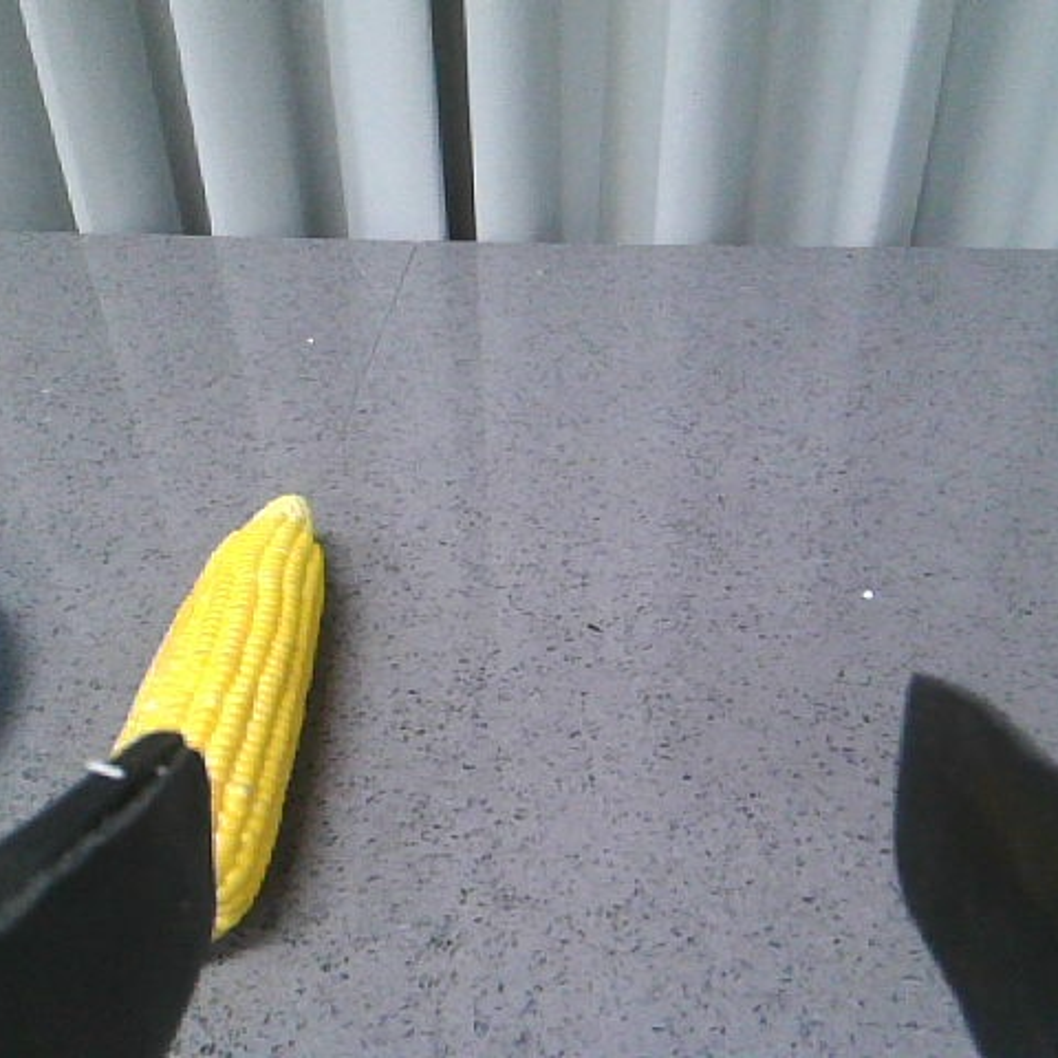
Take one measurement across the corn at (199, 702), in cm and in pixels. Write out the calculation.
Physical size ~ 4.8 cm
Edges: (139, 689), (300, 726)
Size in pixels = sqrt((300 - 139)**2 + (726 - 689)**2) = 165 px
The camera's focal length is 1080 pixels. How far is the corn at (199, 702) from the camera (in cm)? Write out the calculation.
Distance from the camera = focal length * physical size / size in pixels = 1080 * 4.8 / 165 = 31.4 cm
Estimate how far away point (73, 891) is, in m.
0.086
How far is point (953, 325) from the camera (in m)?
0.594
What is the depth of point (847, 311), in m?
0.608
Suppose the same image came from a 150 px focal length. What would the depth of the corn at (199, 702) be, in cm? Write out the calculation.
Distance from the camera = focal length * physical size / size in pixels = 150 * 4.8 / 165 = 4.4 cm
